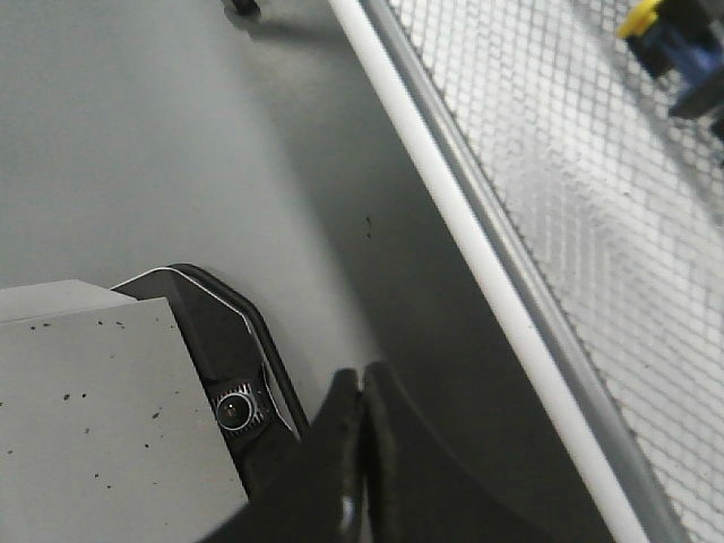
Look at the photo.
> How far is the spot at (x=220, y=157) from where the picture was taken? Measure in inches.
Maybe 41.0 inches.
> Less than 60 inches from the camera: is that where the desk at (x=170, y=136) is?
Yes.
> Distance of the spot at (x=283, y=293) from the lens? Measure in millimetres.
Estimated at 976 millimetres.
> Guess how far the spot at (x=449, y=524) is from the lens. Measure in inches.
Roughly 2.4 inches.
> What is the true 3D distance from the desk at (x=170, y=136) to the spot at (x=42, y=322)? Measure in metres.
roughly 0.576 metres
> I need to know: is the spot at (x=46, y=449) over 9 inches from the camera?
Yes.
